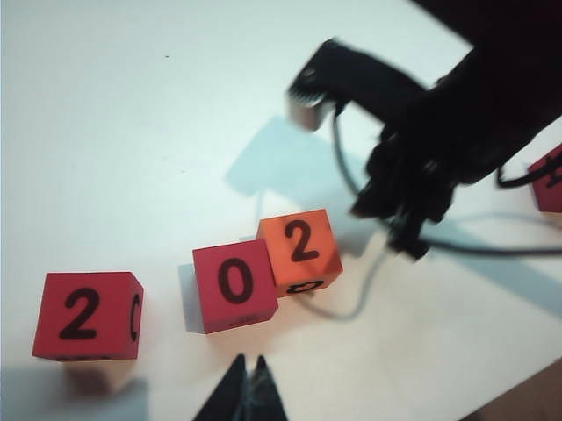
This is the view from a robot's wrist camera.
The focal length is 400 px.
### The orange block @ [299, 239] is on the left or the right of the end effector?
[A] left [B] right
[B]

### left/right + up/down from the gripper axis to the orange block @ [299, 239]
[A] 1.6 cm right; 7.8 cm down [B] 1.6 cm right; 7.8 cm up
[A]

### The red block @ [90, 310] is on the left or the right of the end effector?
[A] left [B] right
[A]

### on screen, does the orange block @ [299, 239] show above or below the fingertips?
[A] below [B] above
[B]

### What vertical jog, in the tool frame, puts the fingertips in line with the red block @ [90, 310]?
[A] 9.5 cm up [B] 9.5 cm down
[B]

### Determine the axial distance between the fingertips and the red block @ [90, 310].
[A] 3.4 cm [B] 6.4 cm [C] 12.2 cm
[C]

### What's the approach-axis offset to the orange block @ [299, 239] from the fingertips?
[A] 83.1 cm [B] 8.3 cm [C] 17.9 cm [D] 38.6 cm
[C]

